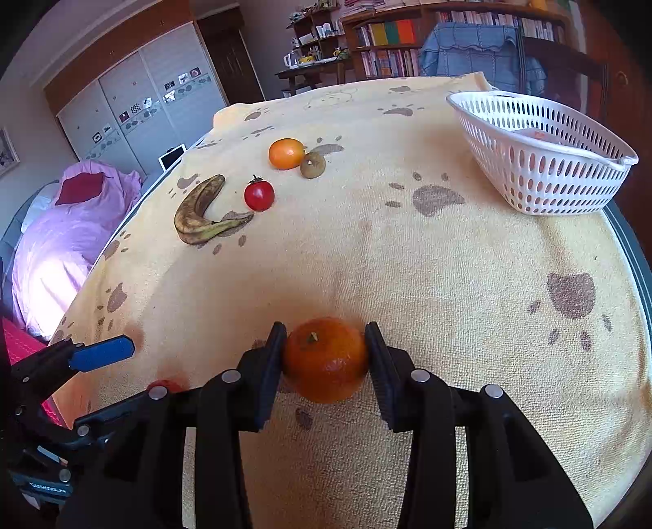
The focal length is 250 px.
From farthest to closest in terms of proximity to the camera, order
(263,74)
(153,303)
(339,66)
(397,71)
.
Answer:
(263,74) > (339,66) > (397,71) > (153,303)

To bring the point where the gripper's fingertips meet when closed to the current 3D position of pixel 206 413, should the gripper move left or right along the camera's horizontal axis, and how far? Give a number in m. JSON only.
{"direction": "left", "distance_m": 0.035}

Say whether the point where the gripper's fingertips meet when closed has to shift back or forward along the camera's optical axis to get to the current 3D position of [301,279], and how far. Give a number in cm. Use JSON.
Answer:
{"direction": "forward", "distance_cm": 4.1}

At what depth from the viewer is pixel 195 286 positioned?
0.193 metres

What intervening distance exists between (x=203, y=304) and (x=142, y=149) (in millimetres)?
3834

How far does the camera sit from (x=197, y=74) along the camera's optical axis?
2333mm

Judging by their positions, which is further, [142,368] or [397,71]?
[397,71]

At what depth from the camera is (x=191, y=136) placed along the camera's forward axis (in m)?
2.846

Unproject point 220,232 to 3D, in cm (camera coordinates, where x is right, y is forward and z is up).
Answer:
(-9.8, 22.6, 3.3)

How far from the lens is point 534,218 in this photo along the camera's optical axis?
14.8cm

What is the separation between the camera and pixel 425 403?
0.063 metres

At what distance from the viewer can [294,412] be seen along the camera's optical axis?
0.114 metres

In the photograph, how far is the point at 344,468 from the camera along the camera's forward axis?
0.290 ft

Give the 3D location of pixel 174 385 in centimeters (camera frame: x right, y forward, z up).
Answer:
(-9.3, 12.5, -7.5)

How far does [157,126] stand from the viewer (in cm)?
251.5

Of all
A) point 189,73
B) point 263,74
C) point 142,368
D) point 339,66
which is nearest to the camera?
point 142,368

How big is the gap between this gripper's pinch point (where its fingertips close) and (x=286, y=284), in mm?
55

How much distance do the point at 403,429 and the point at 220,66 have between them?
5819 mm

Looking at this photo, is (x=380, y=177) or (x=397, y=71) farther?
(x=397, y=71)

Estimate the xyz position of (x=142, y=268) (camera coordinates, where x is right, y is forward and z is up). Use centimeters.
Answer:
(-20.7, 23.5, -0.2)

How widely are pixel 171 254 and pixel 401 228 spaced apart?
22.9cm

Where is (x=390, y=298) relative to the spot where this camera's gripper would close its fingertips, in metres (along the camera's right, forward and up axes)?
(0.039, 0.014, 0.018)

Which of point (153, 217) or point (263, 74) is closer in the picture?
point (153, 217)

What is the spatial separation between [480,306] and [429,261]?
0.045m

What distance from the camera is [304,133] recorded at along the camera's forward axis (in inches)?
13.12

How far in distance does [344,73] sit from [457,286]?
82.22 inches

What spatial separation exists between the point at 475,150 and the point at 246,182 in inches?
9.96
